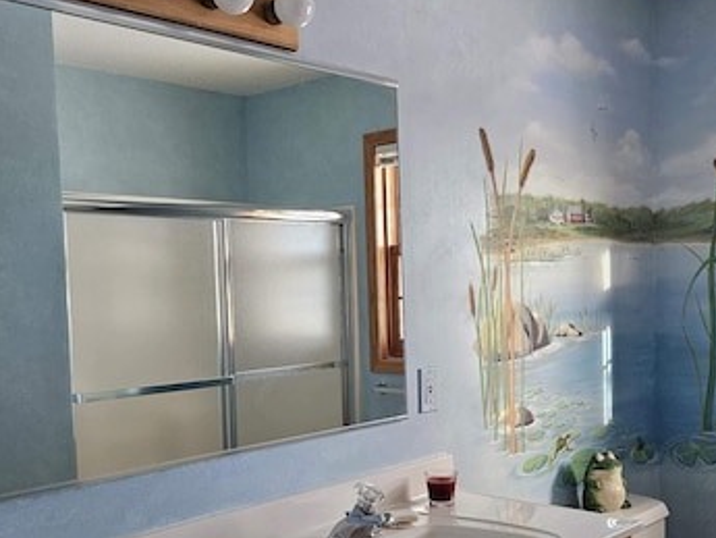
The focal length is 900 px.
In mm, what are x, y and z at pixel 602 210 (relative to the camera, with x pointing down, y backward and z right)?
(-190, -2953, 806)

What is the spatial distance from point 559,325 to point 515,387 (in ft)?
0.95

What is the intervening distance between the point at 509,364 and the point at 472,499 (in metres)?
0.49

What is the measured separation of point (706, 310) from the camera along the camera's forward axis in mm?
3027

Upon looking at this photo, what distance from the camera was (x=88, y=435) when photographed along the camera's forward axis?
64.8 inches

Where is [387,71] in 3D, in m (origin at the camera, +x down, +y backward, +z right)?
(-0.47, -2.24, 0.07)

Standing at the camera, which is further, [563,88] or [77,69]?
[563,88]

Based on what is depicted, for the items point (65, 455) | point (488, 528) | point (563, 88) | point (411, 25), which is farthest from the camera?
point (563, 88)

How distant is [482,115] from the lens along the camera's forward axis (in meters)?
2.50

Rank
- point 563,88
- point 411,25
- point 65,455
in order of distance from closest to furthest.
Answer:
point 65,455 → point 411,25 → point 563,88

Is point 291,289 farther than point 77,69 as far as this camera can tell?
Yes

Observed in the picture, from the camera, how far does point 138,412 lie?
171 centimetres

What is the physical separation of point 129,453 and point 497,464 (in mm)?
1167

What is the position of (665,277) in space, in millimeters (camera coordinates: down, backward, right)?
(29, -3141, 1085)

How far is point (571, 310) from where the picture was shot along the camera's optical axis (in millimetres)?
2796

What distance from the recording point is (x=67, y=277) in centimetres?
162

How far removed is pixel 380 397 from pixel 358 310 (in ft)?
0.73

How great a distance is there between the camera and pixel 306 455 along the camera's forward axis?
201 cm

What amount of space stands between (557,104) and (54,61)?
1.60m

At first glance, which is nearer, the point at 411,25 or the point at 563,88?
the point at 411,25

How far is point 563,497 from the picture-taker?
2736 mm

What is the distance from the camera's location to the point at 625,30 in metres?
3.09

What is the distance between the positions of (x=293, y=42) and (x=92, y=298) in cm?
70
